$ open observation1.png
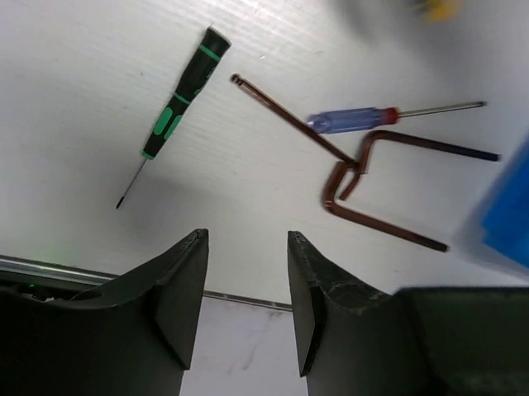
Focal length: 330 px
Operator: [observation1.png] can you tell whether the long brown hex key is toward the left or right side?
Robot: right
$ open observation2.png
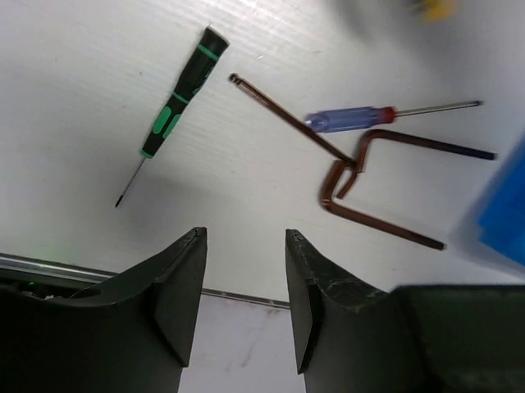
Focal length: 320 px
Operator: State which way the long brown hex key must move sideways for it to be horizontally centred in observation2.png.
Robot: left
